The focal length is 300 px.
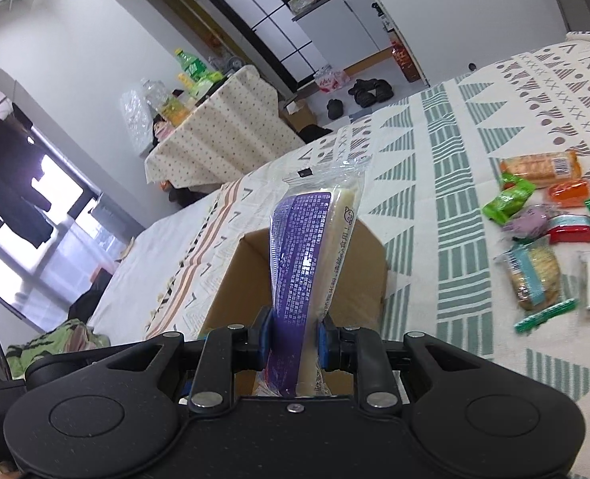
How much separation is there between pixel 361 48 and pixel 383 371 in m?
2.847

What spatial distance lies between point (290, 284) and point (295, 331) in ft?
0.063

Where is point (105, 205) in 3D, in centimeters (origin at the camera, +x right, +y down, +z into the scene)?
(-151.0, -27.3, 202.9)

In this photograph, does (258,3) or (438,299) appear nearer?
(438,299)

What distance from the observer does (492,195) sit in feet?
0.924

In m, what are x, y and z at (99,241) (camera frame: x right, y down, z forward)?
(-1.921, 0.017, 2.480)

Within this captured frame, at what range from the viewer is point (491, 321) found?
205 millimetres

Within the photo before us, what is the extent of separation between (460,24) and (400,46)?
21.61 inches

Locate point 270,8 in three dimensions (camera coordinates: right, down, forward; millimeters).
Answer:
(-258, -2474, 2476)

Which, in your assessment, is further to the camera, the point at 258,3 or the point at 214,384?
the point at 258,3

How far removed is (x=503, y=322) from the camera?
0.196 m

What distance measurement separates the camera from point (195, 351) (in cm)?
8.7

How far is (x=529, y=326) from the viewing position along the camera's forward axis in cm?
17.4

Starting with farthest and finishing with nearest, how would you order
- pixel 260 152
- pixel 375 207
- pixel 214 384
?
pixel 260 152 → pixel 375 207 → pixel 214 384

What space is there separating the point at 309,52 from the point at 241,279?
10.707 feet

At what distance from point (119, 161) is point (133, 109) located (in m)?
0.372

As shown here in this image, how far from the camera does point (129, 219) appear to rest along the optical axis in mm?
2042

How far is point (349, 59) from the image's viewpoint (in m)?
2.358

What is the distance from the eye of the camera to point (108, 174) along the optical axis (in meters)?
1.522

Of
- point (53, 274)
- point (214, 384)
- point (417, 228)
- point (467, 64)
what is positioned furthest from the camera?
point (53, 274)

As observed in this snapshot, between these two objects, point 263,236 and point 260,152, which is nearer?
point 263,236

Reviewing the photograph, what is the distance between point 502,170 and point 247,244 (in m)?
0.328

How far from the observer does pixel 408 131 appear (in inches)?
19.25
